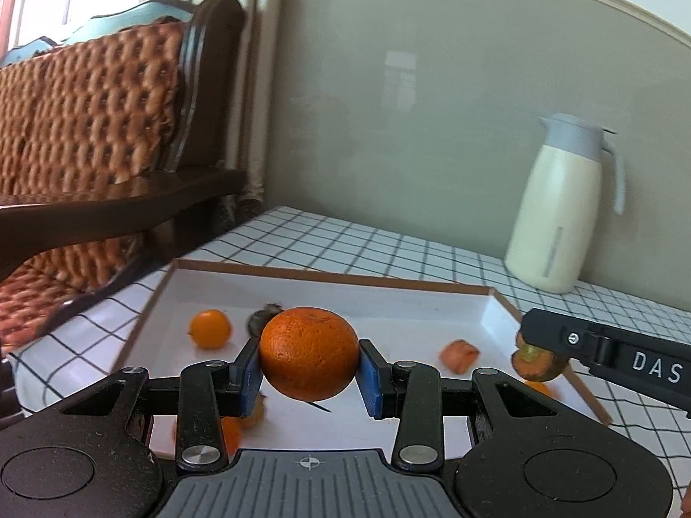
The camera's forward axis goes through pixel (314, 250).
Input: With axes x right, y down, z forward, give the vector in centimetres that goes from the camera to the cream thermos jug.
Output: (36.1, -6.1, 45.7)
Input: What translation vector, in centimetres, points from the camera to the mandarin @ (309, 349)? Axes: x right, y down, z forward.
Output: (-0.1, 3.1, 12.4)
